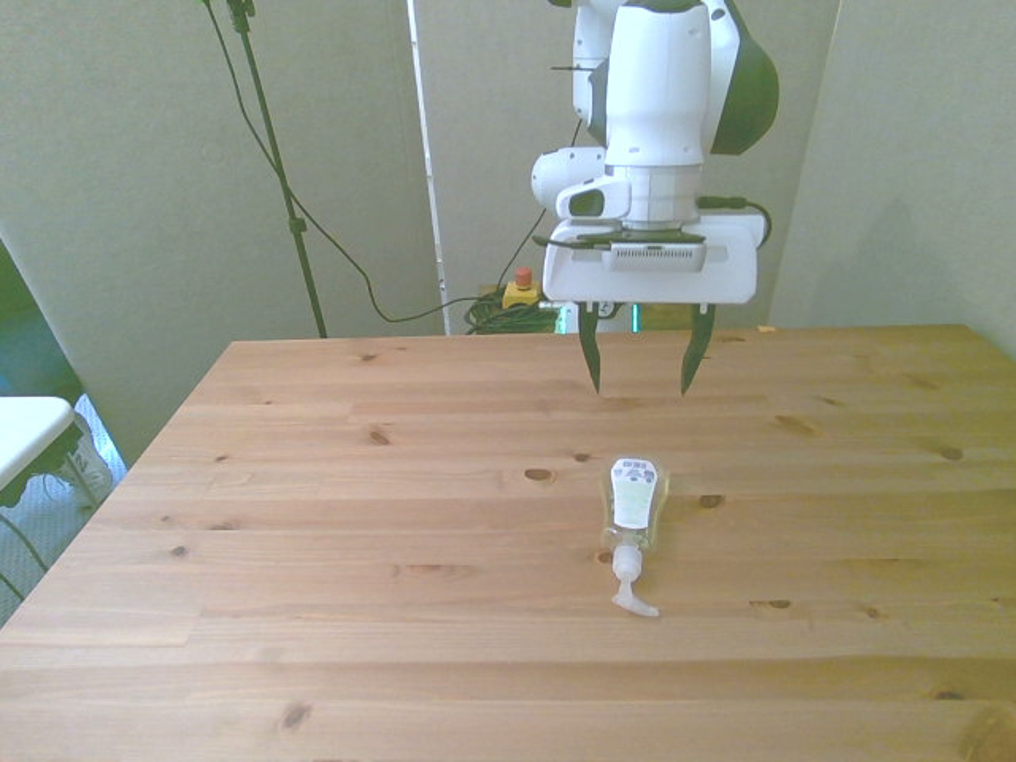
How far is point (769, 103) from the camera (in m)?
0.58
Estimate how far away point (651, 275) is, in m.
0.58
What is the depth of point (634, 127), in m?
0.52
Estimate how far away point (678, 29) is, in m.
0.48
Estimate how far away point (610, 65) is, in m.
0.52
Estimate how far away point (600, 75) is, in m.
0.56
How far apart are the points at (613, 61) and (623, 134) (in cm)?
5.8
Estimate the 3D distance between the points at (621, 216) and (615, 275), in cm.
6.1
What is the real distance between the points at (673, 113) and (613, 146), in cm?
5.8
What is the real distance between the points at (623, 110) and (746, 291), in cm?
19.7
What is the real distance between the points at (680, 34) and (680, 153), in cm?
8.8
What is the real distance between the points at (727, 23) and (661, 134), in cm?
21.2
